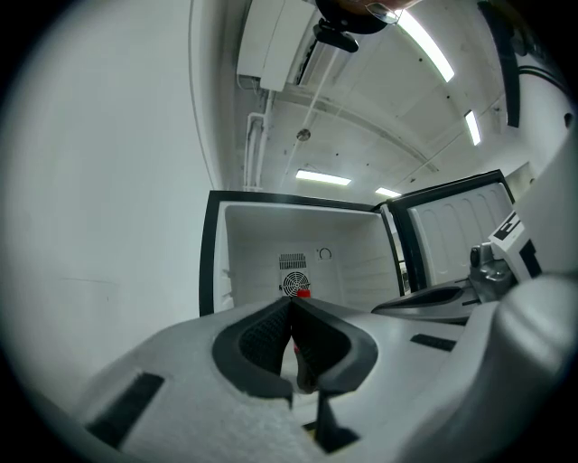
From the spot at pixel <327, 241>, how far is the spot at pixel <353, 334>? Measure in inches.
The distance separating the spot at pixel <327, 241> and the spot at pixel <353, 334> is roughly 17.2 inches.
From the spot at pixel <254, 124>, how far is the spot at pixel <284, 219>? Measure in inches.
The distance separating the spot at pixel <254, 124> and the spot at pixel <284, 219> is roughly 70.1 inches.
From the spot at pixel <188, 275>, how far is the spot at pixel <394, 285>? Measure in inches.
The distance separating the spot at pixel <188, 275> and the spot at pixel <394, 285> is roughly 42.0 inches.
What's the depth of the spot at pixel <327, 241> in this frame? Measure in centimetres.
From where the picture was taken, the spot at pixel <327, 241> is about 47.4 centimetres away.
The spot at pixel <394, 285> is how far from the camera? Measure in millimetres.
Looking through the camera, the spot at pixel <394, 285> is about 266 millimetres away.
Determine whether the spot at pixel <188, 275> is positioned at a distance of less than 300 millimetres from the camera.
no
